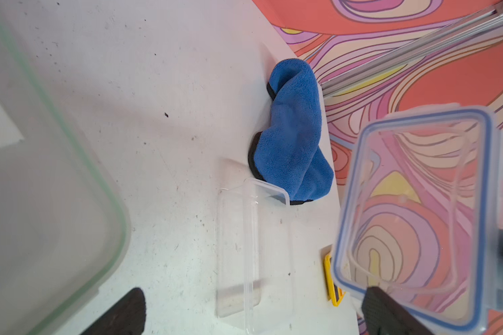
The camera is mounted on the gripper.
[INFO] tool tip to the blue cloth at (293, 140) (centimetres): 29.9
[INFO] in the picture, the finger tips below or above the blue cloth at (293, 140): below
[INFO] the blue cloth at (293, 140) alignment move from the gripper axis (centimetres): 6.5 to the right, 3.1 down
